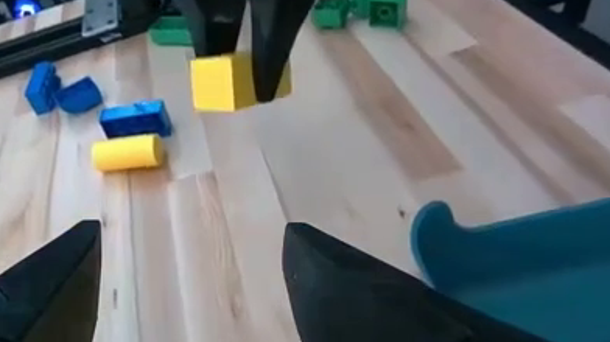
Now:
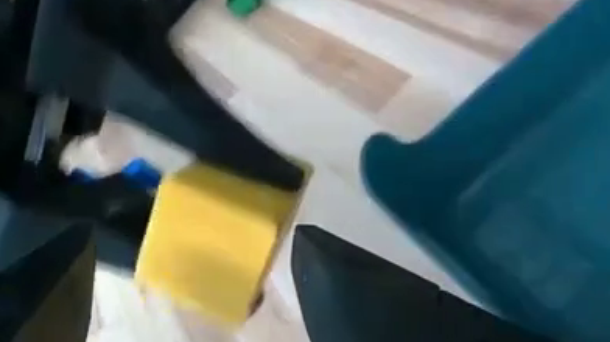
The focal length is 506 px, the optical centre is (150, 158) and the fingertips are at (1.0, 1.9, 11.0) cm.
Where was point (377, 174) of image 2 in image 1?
[425, 241]
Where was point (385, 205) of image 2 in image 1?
[426, 271]
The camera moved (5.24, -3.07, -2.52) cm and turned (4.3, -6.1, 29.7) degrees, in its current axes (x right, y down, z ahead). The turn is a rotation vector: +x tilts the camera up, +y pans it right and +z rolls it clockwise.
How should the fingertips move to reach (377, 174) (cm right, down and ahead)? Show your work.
Match in image 1: (425, 241)
Lens distortion: small
Without the rotation = (425, 241) rotated by (-4.3, 6.1, -29.7) degrees = (514, 112)
Parallax in x = 514 - 377 = 137 px
Pixels from centre = 514 - 150 = 364 px
Depth = (focal length · move right - pixels from centre · move ahead) / parallax = (506 · 5.24 - 364 · (-2.52)) / 137 = (2651.44 - (-917.28)) / 137 = 3568.72 / 137 = 26.0 cm
Right of the camera = (x - centre x) · depth / focal length = (377 - 150) · 26.0 / 506 = 11.7 cm
Down from the camera = (y - centre y) · depth / focal length = (174 - 158) · 26.0 / 506 = 0.8 cm
From the fingertips = (right, down, depth) - fingertips = (11.7, 0.8, 26.0) - (1.0, 1.9, 11.0) = (10.7, -1.1, 15.0) cm
If I closed now, would that point be between the fingertips? no
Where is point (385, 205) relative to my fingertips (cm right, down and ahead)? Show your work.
Match in image 1: (426, 271)
Lens distortion: small
Without the rotation = (426, 271) rotated by (-4.3, 6.1, -29.7) degrees = (533, 140)
Parallax in x = 533 - 385 = 148 px
Pixels from centre = 533 - 150 = 383 px
Depth = (focal length · move right - pixels from centre · move ahead) / parallax = (506 · 5.24 - 383 · (-2.52)) / 148 = (2651.44 - (-965.16)) / 148 = 3616.6 / 148 = 24.4 cm
Right of the camera = (x - centre x) · depth / focal length = (385 - 150) · 24.4 / 506 = 11.3 cm
Down from the camera = (y - centre y) · depth / focal length = (205 - 158) · 24.4 / 506 = 2.3 cm
From the fingertips = (right, down, depth) - fingertips = (11.3, 2.3, 24.4) - (1.0, 1.9, 11.0) = (10.3, 0.4, 13.4) cm
If I closed now, would that point be between the fingertips? no
